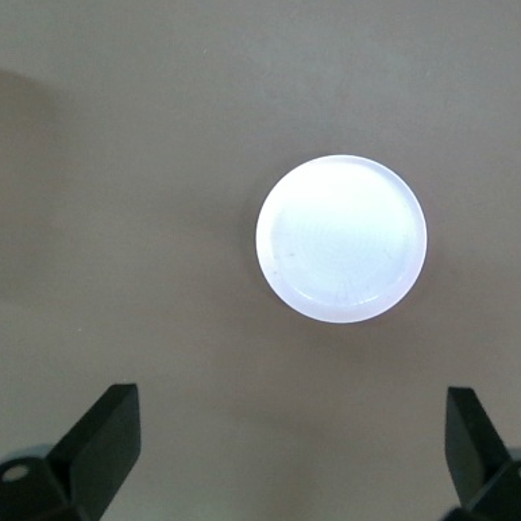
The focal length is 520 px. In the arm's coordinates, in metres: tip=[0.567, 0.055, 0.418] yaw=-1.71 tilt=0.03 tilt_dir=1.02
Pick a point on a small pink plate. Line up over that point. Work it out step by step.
Small pink plate: at (340, 238)
Spot straight below the gripper: (328, 224)
Offset right in the picture ≈ 0.013 m
Offset up in the picture ≈ -0.015 m
Picture right, in the arm's axes = (cos(yaw), sin(yaw)) = (cos(-1.71), sin(-1.71)) = (-0.139, -0.990)
Picture up, in the arm's axes = (-sin(yaw), cos(yaw)) = (0.990, -0.139)
Move = offset right × picture right + offset up × picture up = 0.013 × (-0.139, -0.990) + (-0.015) × (0.990, -0.139) = (-0.017, -0.011) m
New position = tip + move = (0.567, 0.055) + (-0.017, -0.011) = (0.550, 0.044) m
Distance to move = √((-0.017)² + (-0.011)²) = 0.02025 m
Lined up already (within 0.02 m)? 0.02025 ≥ 0.02, so no
